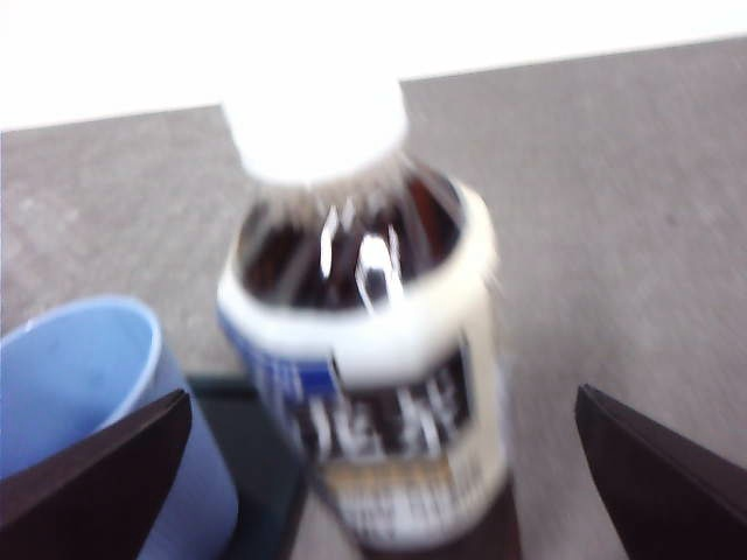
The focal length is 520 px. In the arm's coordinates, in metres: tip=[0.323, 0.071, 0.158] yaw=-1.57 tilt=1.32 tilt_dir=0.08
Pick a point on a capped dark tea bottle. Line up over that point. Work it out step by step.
Capped dark tea bottle: pixel (368, 386)
Going straight down, the gripper lands at: (387, 404)
Offset right in the picture ≈ 0.000 m
Offset up in the picture ≈ -0.008 m, after correcting for the viewing angle (in raw pixels, the point is above the landing spot)
Picture right, in the arm's axes = (cos(yaw), sin(yaw)) = (cos(-1.57), sin(-1.57)) = (0.001, -1.000)
Picture up, in the arm's axes = (-sin(yaw), cos(yaw)) = (1.000, 0.001)
Move = offset right × picture right + offset up × picture up = 0.000 × (0.001, -1.000) + (-0.008) × (1.000, 0.001) = (-0.008, 0.000) m
Goal = tip + move = (0.323, 0.071) + (-0.008, 0.000) = (0.315, 0.071) m
Length of the move = √((-0.008)² + 0.000²) = 0.008 m
Lined up to begin with (within 0.02 m)? 0.008 < 0.02, so yes
